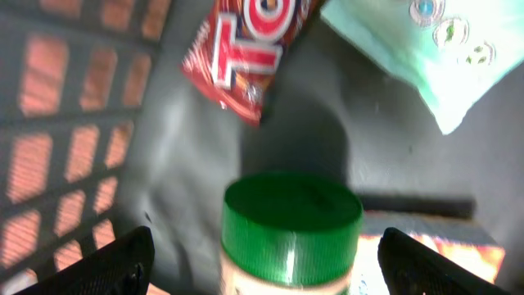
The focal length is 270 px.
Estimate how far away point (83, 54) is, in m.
0.10
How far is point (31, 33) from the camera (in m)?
0.08
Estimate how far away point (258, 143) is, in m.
0.16
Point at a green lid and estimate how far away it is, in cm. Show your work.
Position in the image: (291, 221)
Opposite edges: (222, 219), (357, 238)
Apparent span = sqrt((357 - 222)**2 + (238 - 219)**2) = 136 px
Physical span ~ 5.8 cm
Depth = focal length * physical span / apparent span = 270 * 5.8 / 136 = 11.5 cm
